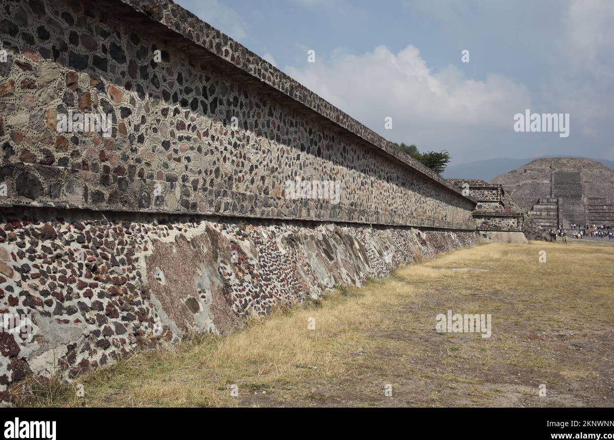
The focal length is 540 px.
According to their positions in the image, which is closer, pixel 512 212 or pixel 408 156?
pixel 408 156

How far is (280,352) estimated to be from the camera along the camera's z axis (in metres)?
6.22

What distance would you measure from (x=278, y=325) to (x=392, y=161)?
12.0 m

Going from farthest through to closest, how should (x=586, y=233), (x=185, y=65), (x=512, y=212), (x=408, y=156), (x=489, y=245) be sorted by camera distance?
(x=586, y=233) → (x=512, y=212) → (x=489, y=245) → (x=408, y=156) → (x=185, y=65)

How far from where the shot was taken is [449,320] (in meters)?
8.75

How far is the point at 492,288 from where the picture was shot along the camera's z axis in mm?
13069

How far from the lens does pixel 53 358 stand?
178 inches

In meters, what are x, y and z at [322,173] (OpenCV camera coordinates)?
(0.35, -1.07, 12.30)

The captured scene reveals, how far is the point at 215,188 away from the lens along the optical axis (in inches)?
314

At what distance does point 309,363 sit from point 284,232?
4.32 metres

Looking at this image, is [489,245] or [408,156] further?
[489,245]

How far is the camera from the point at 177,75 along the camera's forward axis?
7.22 metres

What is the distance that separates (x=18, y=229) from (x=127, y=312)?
138 centimetres

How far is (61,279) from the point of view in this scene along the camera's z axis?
490 centimetres

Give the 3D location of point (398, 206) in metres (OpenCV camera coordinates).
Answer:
(3.36, -0.50, 19.62)

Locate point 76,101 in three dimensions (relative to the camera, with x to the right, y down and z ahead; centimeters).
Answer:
(-236, -121, 549)

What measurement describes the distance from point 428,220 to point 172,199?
19.8 m

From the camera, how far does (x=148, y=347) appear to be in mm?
5620

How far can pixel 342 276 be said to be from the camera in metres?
11.6

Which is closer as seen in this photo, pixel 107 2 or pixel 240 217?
pixel 107 2

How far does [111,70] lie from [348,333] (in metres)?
4.53

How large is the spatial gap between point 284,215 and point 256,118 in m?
1.94
